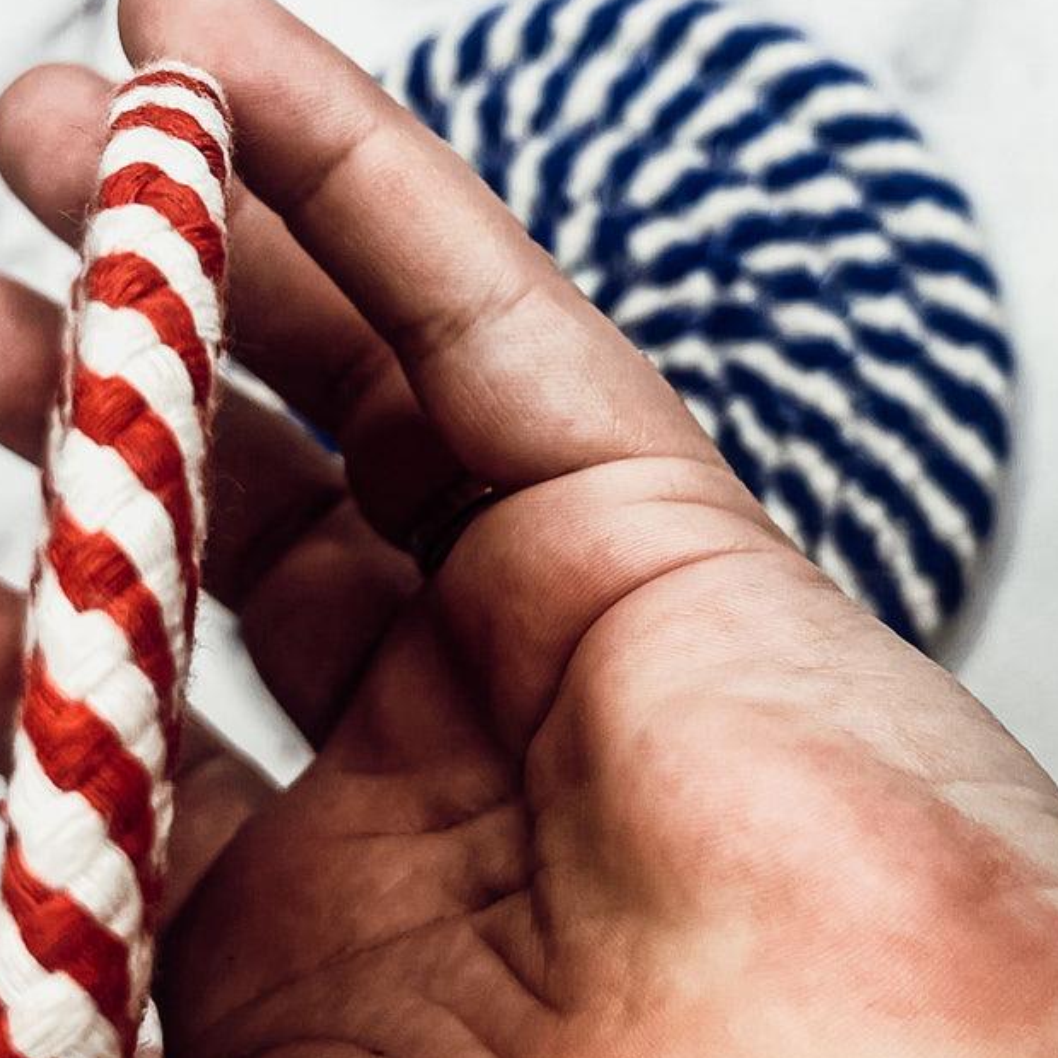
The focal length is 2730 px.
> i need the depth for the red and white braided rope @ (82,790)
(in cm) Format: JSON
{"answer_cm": 22.6}
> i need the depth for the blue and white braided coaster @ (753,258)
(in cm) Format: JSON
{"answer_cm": 34.1}
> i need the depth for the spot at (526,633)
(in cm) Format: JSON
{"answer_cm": 28.1}
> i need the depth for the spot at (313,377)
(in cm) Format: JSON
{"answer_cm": 32.2}
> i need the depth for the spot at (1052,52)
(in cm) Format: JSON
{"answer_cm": 35.3}
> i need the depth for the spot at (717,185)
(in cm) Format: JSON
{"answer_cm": 34.1}
